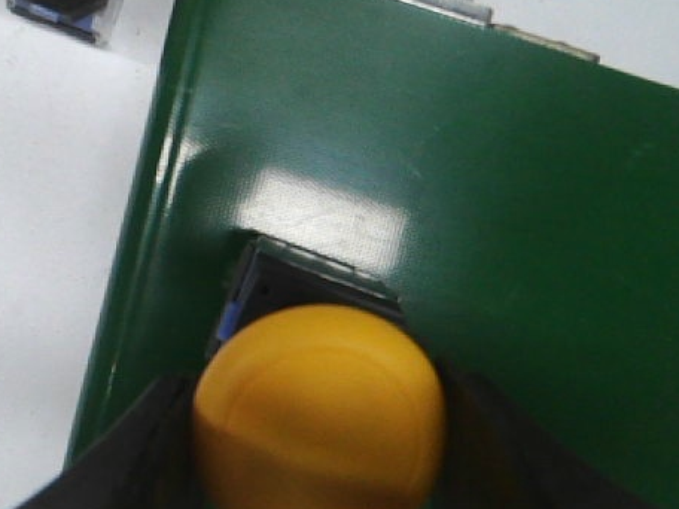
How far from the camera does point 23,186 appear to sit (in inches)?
9.49

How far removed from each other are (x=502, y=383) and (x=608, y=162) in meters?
0.067

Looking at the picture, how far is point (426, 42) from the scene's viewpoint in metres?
0.190

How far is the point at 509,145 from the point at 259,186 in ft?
0.222

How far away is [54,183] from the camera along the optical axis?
0.796ft

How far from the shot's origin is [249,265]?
0.152m

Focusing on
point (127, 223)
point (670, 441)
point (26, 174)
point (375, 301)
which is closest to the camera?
point (375, 301)

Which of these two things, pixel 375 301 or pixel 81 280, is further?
pixel 81 280

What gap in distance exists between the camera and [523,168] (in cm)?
19.8

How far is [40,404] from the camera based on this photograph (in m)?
0.249

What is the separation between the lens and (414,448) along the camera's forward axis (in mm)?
114

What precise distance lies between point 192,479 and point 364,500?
0.027m

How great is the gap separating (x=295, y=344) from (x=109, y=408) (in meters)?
0.093

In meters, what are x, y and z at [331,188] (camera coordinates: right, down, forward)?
(-0.002, -0.017, 0.191)

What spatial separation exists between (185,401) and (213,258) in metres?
0.076

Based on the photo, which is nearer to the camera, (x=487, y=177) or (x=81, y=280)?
(x=487, y=177)

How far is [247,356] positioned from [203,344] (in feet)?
0.259

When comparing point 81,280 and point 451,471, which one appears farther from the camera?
point 81,280

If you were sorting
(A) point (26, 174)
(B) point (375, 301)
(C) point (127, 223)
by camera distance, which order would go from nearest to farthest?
(B) point (375, 301)
(C) point (127, 223)
(A) point (26, 174)

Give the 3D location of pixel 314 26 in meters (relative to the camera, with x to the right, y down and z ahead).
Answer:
(-0.006, -0.058, 0.185)

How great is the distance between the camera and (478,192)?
0.197m

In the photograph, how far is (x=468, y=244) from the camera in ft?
0.651

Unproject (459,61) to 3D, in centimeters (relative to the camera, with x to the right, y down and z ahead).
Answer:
(3.1, -5.0, 19.2)
